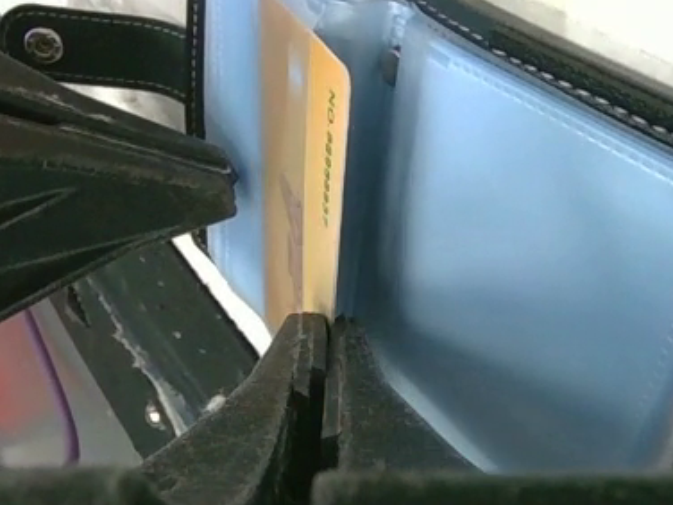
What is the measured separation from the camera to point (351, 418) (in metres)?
0.093

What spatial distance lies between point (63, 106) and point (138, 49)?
4.2 cm

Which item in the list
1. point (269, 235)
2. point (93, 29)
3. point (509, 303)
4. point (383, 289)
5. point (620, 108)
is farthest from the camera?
point (93, 29)

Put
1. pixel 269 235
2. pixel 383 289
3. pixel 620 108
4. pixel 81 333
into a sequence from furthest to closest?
pixel 81 333, pixel 269 235, pixel 383 289, pixel 620 108

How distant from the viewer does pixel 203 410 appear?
0.892 ft

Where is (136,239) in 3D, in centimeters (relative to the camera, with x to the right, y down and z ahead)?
(-4.7, -0.3, 18.5)

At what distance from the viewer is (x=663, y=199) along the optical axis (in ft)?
0.314

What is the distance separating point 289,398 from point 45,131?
9.4cm

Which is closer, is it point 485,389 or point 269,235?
point 485,389

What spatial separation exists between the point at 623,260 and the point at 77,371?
340 mm

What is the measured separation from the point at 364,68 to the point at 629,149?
2.08 inches

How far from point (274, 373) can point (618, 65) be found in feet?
0.213

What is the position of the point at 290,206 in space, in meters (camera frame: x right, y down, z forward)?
(-0.009, -0.010, 0.164)

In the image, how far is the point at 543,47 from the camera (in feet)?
0.360

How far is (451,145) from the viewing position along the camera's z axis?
12.5 cm

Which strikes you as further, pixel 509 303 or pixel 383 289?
pixel 383 289

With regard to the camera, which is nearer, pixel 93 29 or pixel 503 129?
pixel 503 129

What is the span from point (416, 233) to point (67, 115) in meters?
0.084

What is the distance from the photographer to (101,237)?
182 millimetres

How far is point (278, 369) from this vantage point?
112mm

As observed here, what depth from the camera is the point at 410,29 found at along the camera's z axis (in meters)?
0.127

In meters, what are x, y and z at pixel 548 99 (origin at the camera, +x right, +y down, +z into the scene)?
(0.030, -0.021, 0.107)

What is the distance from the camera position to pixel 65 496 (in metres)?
0.034
